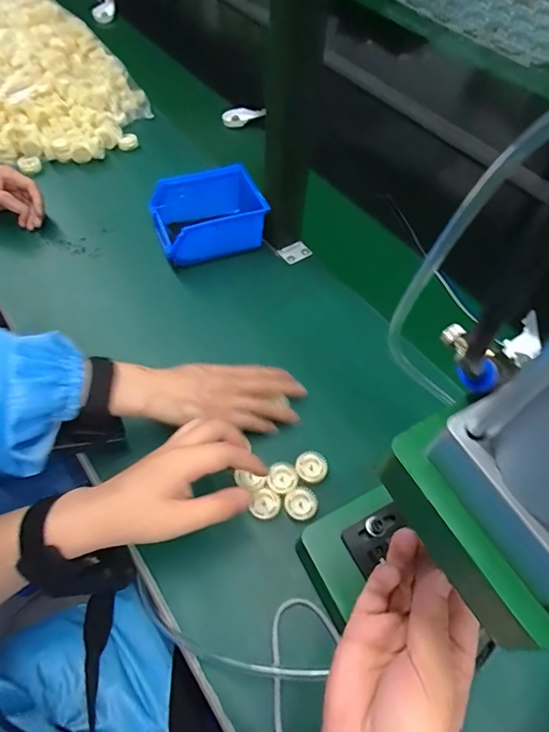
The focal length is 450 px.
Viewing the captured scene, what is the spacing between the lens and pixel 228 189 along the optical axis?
2.075 ft

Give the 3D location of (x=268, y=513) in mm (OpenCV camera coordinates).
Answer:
(-5, 142, 435)

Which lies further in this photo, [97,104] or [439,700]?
[97,104]

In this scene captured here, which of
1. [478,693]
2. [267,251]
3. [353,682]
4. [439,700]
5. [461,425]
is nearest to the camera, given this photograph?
[461,425]

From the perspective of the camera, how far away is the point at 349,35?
1.43 m

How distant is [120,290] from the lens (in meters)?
0.62

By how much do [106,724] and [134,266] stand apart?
524 mm

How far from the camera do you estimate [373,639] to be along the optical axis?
281 mm

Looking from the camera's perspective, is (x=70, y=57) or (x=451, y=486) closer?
(x=451, y=486)

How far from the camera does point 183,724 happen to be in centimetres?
48.4

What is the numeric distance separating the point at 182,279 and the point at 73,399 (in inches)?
10.68

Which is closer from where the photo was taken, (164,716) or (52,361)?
(52,361)

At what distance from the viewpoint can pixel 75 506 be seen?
0.35 m

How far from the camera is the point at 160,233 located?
633 mm

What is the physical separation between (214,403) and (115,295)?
0.881ft

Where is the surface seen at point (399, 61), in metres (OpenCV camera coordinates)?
(0.413, -1.005, 1.494)

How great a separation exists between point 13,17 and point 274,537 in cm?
93.2

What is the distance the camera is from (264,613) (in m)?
0.41

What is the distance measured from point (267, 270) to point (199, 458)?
0.35 m

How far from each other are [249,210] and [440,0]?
104.7cm

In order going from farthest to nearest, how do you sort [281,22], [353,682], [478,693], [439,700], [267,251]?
[267,251], [281,22], [478,693], [353,682], [439,700]

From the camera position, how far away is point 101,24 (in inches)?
41.61

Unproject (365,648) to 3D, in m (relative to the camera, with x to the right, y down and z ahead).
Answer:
(0.056, 0.174, 0.279)
